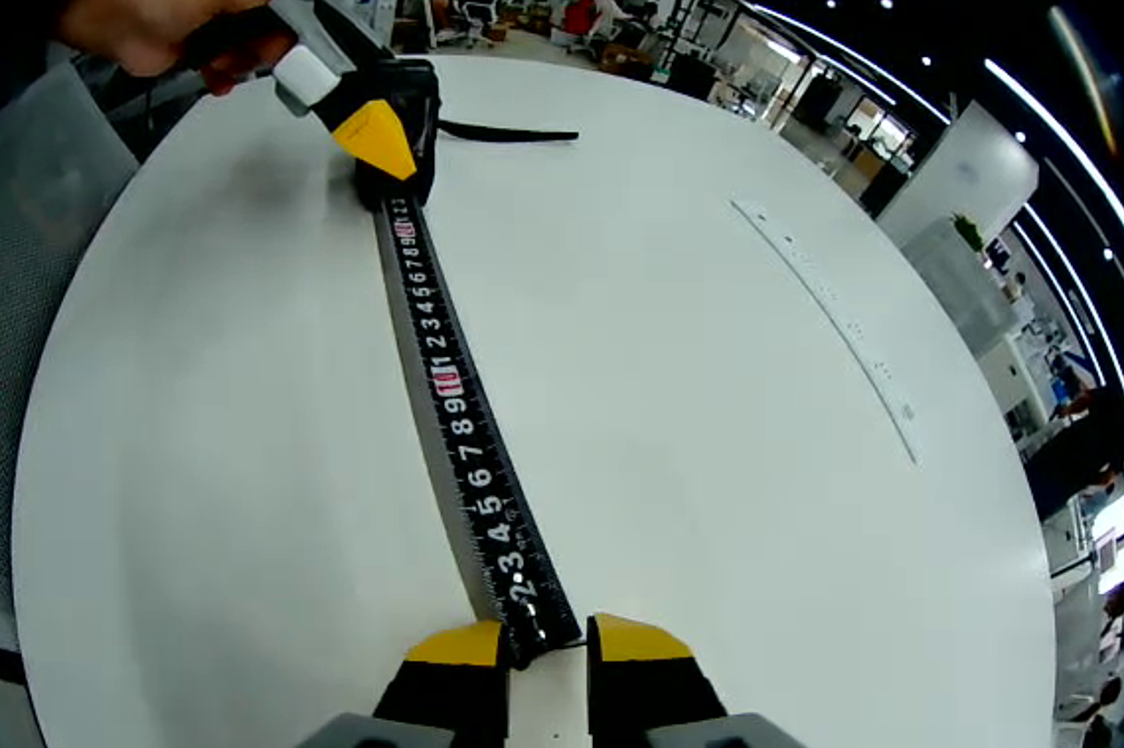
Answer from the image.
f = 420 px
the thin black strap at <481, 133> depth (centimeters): 27.1
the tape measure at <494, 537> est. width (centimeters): 2.8
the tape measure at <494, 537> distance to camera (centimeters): 12.8
